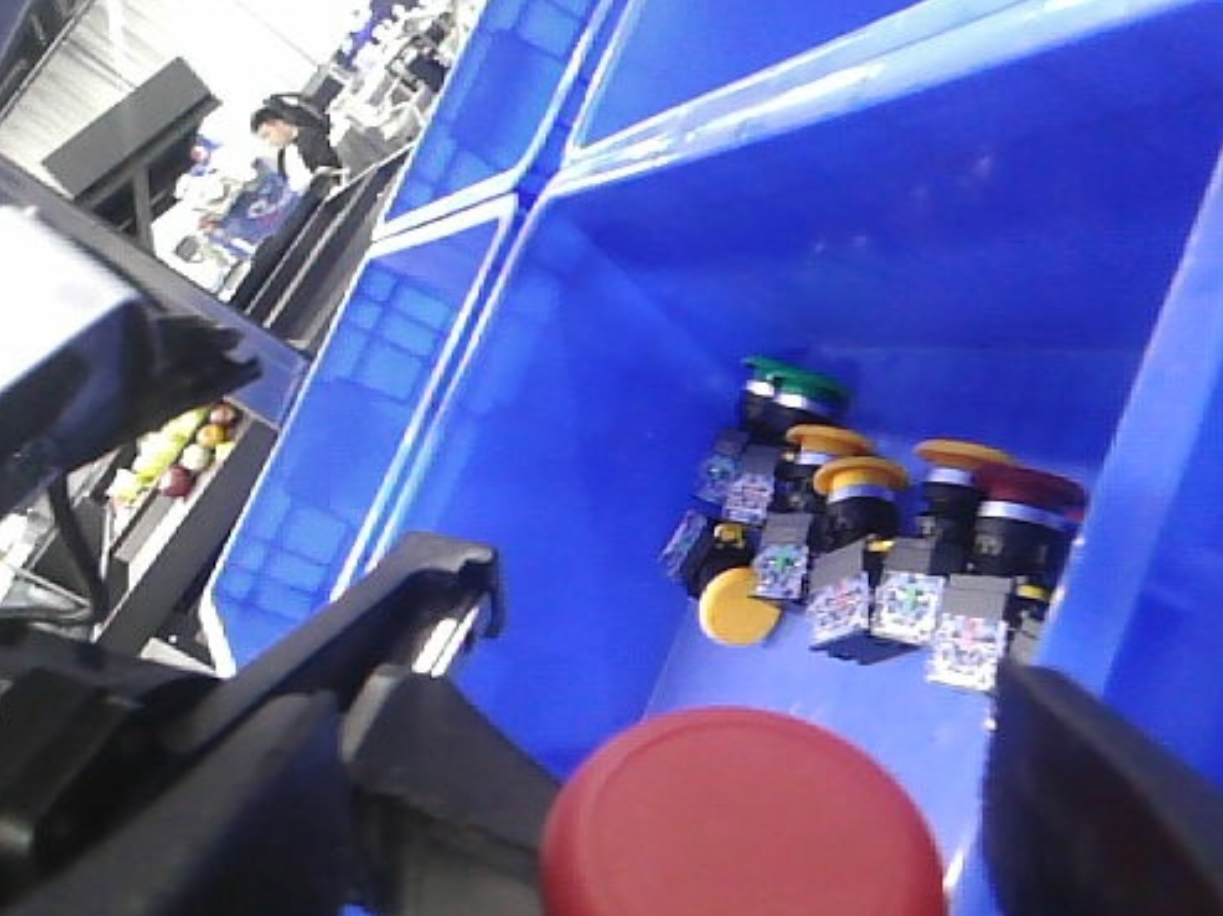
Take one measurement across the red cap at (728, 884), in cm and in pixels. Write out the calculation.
True span ≈ 3.1 cm
Edge pixels: (542, 884), (941, 884)
Span in pixels = 941 − 542 = 399 px
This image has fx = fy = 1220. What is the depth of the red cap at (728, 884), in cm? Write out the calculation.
Distance = focal length × true span / span in pixels = 1220 × 3.1 / 399 = 9.5 cm
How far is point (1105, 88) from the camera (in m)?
0.27
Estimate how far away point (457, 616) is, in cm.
22.9
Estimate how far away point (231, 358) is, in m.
0.19
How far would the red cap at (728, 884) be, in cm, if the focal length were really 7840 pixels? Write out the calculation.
Distance = focal length × true span / span in pixels = 7840 × 3.1 / 399 = 60.9 cm
